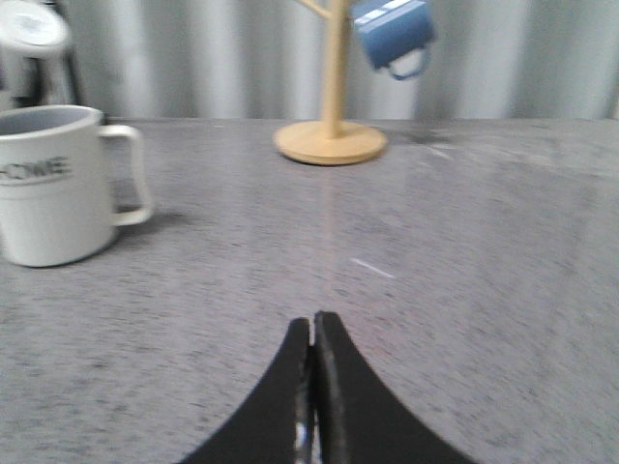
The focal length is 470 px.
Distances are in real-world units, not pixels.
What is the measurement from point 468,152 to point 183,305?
37.6cm

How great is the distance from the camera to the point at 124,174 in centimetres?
49.5

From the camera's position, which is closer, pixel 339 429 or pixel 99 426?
pixel 339 429

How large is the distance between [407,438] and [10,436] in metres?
0.207

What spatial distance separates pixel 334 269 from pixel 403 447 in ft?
0.835

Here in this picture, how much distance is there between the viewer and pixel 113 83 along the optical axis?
68.9 centimetres

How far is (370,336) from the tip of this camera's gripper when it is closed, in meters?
0.144

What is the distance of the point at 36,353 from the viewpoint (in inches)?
9.88

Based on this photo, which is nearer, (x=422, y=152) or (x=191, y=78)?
(x=422, y=152)

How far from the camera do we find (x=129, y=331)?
26.6 cm

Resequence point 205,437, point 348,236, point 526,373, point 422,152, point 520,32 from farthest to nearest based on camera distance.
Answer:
1. point 520,32
2. point 422,152
3. point 348,236
4. point 526,373
5. point 205,437

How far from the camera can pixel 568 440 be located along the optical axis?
0.196 meters

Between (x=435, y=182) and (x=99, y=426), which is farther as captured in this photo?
(x=435, y=182)

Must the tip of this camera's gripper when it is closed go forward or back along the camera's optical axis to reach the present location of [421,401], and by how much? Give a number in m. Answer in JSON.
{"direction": "forward", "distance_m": 0.097}

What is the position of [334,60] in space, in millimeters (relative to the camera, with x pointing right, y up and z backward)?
(21, 169, -496)

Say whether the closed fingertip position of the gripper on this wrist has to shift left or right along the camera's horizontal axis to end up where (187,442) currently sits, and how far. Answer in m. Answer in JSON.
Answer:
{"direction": "left", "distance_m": 0.053}

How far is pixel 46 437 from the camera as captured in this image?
7.97 inches

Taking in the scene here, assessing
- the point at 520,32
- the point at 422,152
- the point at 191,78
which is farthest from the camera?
the point at 191,78

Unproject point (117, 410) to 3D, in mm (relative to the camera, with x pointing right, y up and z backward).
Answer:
(-88, -85, -216)

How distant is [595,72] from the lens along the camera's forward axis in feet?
2.120

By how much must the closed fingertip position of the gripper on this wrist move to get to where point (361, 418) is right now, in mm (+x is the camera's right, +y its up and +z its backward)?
(7, 2, 45)

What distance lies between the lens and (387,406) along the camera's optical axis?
7.5 cm

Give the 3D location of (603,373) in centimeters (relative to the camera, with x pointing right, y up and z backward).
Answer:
(13.9, -7.3, -22.9)

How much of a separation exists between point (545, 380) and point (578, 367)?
0.84 inches

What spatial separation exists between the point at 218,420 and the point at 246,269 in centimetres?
12.7

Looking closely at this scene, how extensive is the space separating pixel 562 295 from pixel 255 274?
19.1 cm

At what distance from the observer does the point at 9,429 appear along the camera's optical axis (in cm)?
20.6
